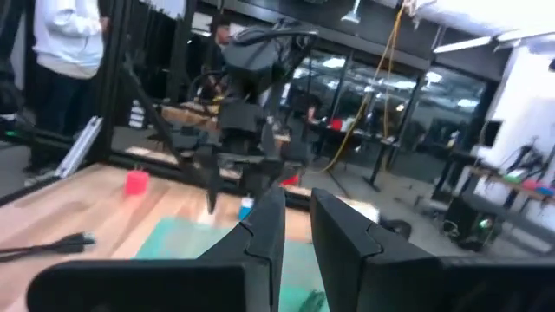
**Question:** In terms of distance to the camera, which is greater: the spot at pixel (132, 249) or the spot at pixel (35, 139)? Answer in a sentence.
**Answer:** The spot at pixel (35, 139) is the farther one.

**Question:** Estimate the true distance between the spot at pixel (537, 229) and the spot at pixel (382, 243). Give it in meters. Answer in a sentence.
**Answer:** It's about 3.57 meters.

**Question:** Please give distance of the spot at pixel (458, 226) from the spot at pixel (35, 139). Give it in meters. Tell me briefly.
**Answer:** Estimated: 3.59 meters.

